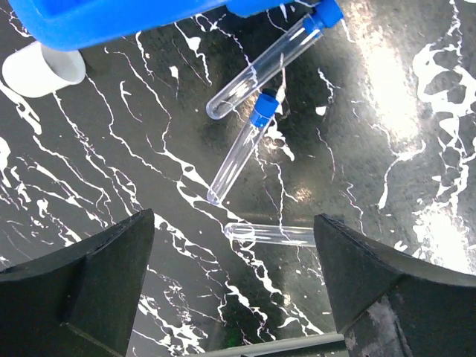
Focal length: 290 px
Keeping the gripper fixed, to line up with it the small white cap at (35,71) would have to be pushed in this view to the right.
To line up with the smooth blue bin at (65,25), the gripper should sidestep left.
the smooth blue bin at (65,25) is the destination; in depth from the camera, the small white cap at (35,71) goes closer
